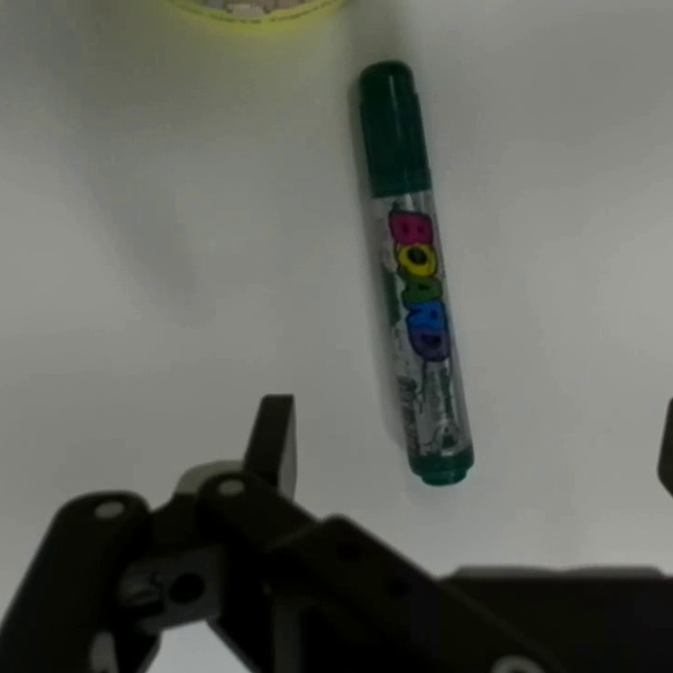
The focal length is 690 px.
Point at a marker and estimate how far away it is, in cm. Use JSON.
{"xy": [439, 447], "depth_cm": 19.9}
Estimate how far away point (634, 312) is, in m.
0.210
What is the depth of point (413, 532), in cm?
22.1
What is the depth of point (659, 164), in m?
0.200
